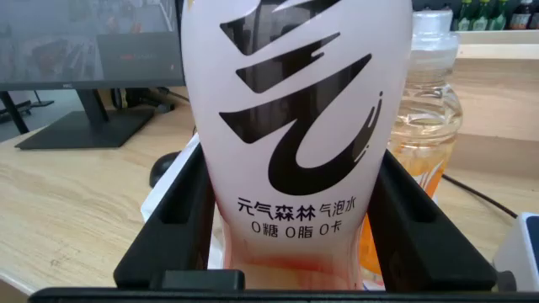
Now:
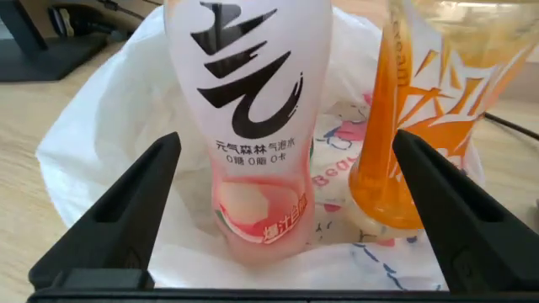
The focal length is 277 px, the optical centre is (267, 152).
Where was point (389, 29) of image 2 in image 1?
hidden
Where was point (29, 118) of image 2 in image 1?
[99, 179]
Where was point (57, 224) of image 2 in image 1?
hidden
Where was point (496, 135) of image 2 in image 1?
[471, 203]
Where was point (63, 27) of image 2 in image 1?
[120, 101]
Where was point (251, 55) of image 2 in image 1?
moved
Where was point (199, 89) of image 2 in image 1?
moved
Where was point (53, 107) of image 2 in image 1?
[116, 170]
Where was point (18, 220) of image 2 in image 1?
[102, 262]
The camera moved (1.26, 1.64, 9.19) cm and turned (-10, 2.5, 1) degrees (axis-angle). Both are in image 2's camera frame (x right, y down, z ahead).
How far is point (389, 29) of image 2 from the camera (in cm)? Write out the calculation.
In image 1: hidden, so can't triangulate
Depth ~ 13.3 cm
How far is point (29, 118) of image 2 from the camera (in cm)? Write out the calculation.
In image 1: (99, 179)
Lens distortion: small
With the camera's turn undone = (99, 179) rotated by (10, -2.5, -1) degrees = (83, 134)
Parallax in x = 83 - 29 = 54 px
Pixels from centre = 83 - 267 = -184 px
Depth = (focal length * move right - pixels from centre * move ahead) / parallax = (277 * 1.26 - (-184) * 9.19) / 54 = (349.02 - (-1690.96)) / 54 = 2039.98 / 54 = 37.8 cm
